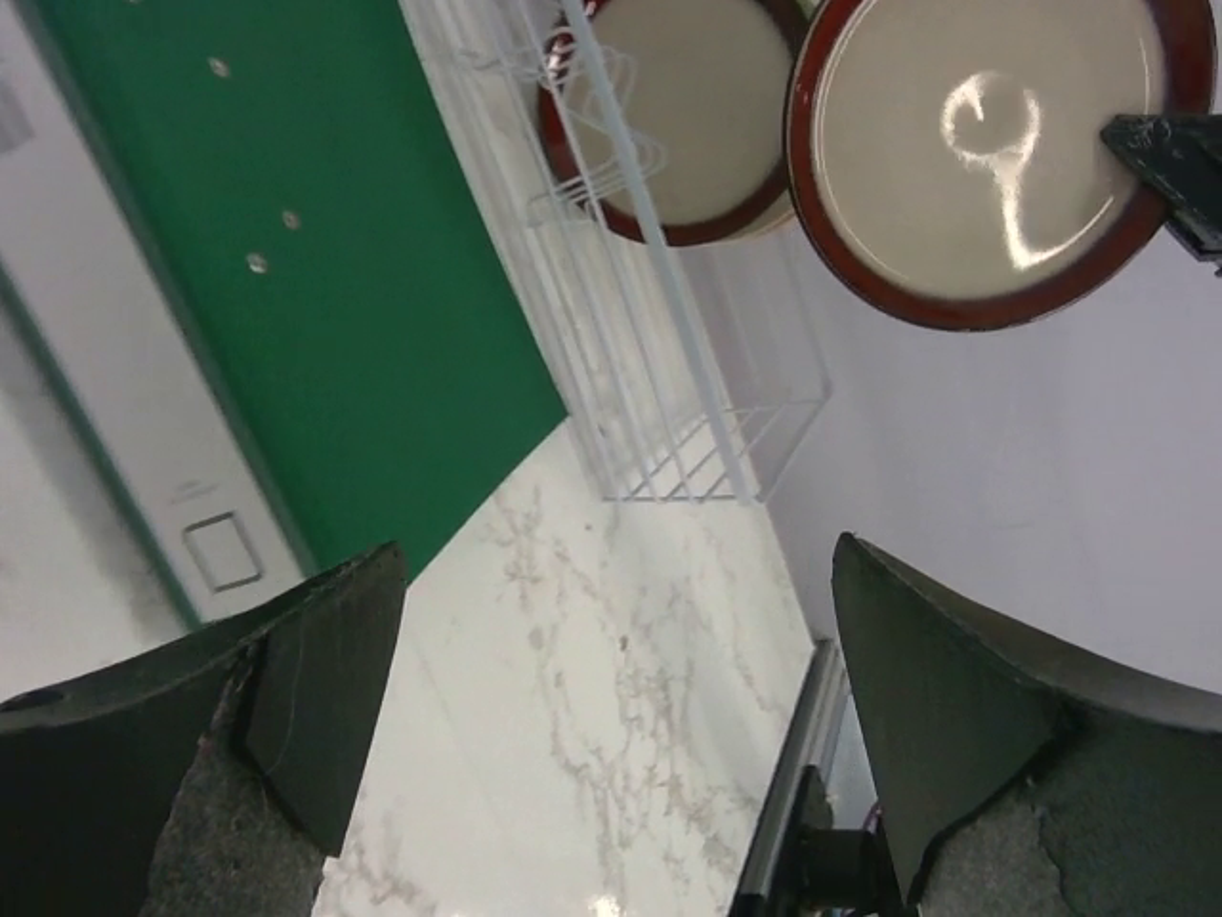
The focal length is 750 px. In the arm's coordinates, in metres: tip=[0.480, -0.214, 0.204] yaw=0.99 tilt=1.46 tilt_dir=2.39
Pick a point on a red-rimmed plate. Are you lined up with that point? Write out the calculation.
Red-rimmed plate: at (965, 199)
Spot straight below the gripper: (131, 675)
Gap right in the image ~ 0.209 m
Gap up in the image ~ 0.244 m
Image right, in the arm's axes = (cos(yaw), sin(yaw)) = (cos(0.99), sin(0.99)) = (0.549, 0.836)
Image up, in the arm's axes = (-sin(yaw), cos(yaw)) = (-0.836, 0.549)
Move = gap right * image right + gap up * image up = 0.209 * (0.549, 0.836) + 0.244 * (-0.836, 0.549) = (-0.089, 0.309) m
New position = tip + move = (0.480, -0.214) + (-0.089, 0.309) = (0.391, 0.095) m
Distance to move = sqrt((-0.089)**2 + 0.309**2) = 0.322 m
Lined up (within 0.02 m)? 0.322 >= 0.02, so no
